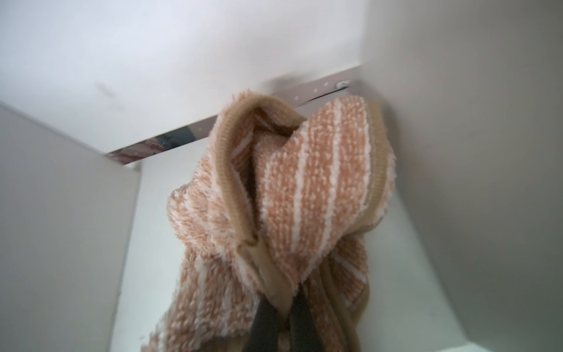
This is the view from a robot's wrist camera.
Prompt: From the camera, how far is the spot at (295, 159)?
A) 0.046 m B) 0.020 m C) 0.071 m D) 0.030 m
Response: C) 0.071 m

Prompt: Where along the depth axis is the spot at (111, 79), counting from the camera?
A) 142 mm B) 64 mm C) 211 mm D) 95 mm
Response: D) 95 mm

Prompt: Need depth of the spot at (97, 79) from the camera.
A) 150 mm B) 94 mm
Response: B) 94 mm

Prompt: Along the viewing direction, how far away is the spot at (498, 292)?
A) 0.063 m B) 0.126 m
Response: A) 0.063 m

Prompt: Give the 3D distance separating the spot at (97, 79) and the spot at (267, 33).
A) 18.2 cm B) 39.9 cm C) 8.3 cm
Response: C) 8.3 cm

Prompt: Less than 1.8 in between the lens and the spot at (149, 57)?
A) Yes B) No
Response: B) No

